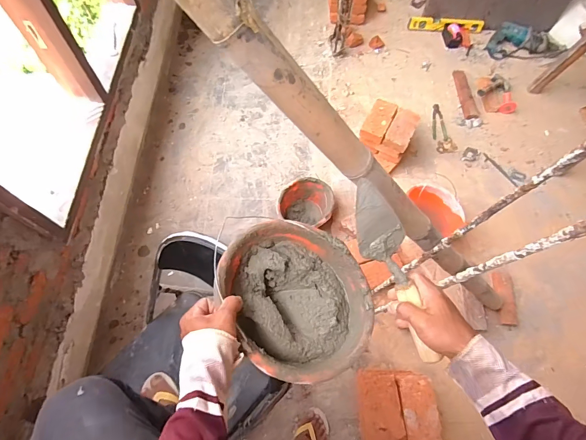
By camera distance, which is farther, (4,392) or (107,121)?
(107,121)

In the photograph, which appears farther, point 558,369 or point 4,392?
point 558,369

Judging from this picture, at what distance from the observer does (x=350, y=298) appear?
1.941 feet

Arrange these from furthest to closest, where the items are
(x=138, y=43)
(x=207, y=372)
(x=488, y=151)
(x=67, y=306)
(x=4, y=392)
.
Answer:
1. (x=488, y=151)
2. (x=138, y=43)
3. (x=67, y=306)
4. (x=4, y=392)
5. (x=207, y=372)

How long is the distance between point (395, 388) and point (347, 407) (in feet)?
0.85

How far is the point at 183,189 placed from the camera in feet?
5.67

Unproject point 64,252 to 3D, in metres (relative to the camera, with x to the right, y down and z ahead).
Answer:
(-0.747, 0.108, 1.122)

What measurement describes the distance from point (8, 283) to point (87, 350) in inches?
19.97

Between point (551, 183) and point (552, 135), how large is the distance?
0.889 feet

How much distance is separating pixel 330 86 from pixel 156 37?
99.3cm

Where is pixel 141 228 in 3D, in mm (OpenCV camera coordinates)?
(-721, 42, 1636)

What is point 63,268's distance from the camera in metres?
1.12

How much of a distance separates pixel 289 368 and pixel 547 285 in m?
1.51

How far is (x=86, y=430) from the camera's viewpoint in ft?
1.45

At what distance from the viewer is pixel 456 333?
43.0 cm

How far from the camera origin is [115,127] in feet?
4.74

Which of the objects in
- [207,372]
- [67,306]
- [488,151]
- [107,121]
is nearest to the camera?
[207,372]

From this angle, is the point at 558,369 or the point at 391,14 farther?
the point at 391,14

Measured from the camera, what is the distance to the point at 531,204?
1.76m

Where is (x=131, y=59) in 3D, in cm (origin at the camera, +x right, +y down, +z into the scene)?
(-73.0, -72.3, 154.9)

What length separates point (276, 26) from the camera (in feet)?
7.44

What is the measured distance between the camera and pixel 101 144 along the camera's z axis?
4.433 feet

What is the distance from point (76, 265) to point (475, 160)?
1865 mm
